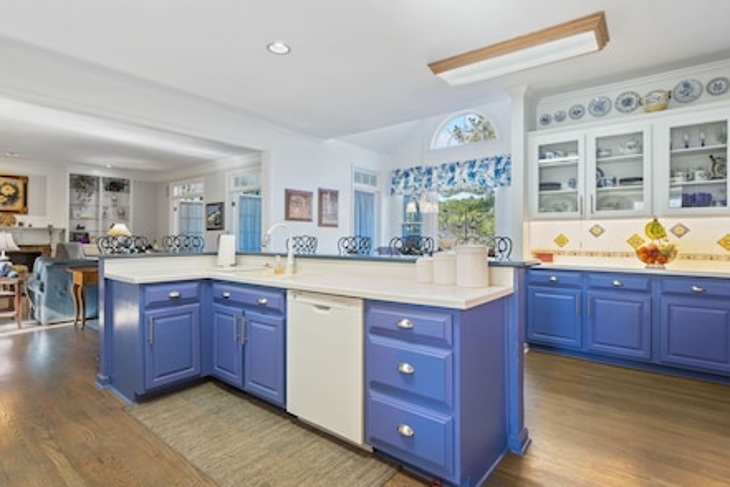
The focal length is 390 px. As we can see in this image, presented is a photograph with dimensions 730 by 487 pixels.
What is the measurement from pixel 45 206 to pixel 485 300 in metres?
10.1

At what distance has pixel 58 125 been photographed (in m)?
5.54

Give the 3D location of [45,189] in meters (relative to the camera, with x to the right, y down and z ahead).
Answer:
(-6.97, -1.19, 8.45)

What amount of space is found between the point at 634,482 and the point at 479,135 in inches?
228

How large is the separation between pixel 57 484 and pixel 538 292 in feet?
12.1

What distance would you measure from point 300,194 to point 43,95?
3.23 metres

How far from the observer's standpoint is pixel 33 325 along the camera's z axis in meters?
4.75

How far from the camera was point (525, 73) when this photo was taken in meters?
3.61

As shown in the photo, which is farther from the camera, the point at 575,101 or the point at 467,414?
the point at 575,101

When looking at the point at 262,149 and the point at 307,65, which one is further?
the point at 262,149

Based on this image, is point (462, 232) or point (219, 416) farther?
point (462, 232)

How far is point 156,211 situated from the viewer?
9956 millimetres

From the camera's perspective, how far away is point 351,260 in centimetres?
268

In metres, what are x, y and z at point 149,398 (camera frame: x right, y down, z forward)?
(-1.49, 1.07, 2.70)

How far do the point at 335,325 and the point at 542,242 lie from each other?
305 centimetres

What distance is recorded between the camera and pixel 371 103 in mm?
4439

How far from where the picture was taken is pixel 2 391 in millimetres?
2791

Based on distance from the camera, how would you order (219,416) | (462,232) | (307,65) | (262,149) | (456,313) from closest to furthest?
1. (456,313)
2. (219,416)
3. (307,65)
4. (262,149)
5. (462,232)

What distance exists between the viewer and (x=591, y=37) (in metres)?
2.64

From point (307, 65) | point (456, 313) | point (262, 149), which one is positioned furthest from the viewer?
point (262, 149)

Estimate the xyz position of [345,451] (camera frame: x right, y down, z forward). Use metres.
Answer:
(-0.10, 1.10, 2.07)

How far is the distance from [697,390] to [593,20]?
2727 mm

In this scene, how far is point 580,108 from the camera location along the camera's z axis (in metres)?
3.99
